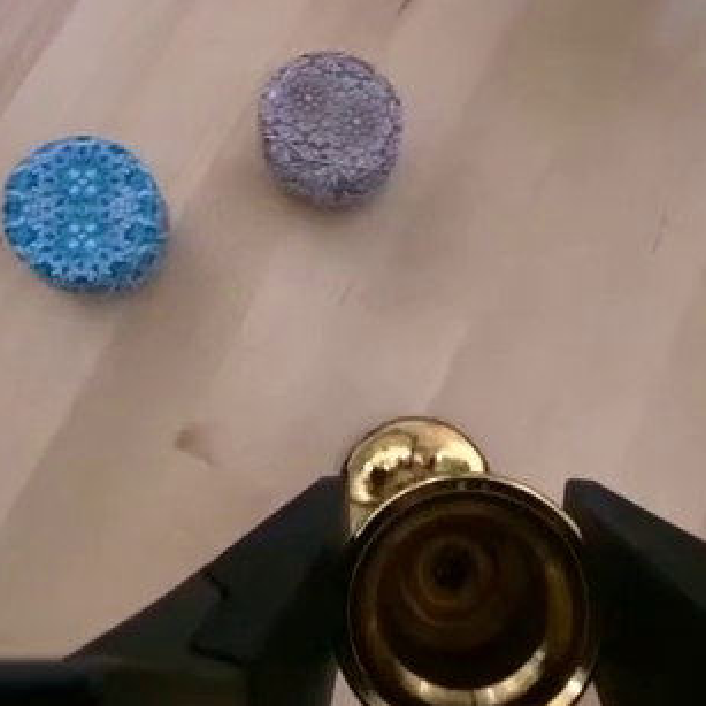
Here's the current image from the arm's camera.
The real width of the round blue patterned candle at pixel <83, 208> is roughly 6.3 cm.
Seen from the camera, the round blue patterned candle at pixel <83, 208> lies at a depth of 29.9 cm.
